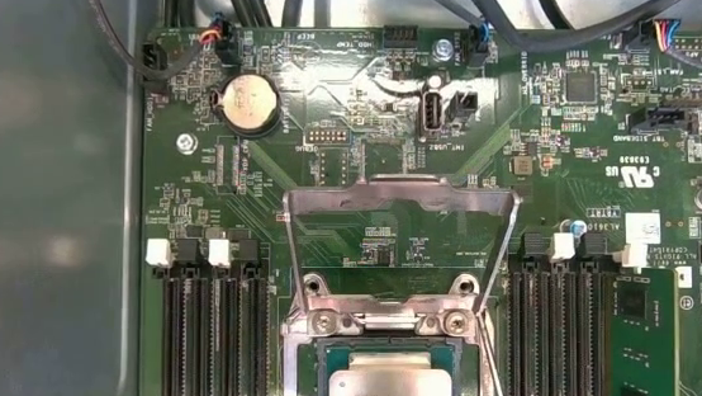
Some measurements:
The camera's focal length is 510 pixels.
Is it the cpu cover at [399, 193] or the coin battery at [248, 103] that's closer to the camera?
the cpu cover

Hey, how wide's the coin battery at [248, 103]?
2.4 cm

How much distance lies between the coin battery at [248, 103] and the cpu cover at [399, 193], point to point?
8.1 cm

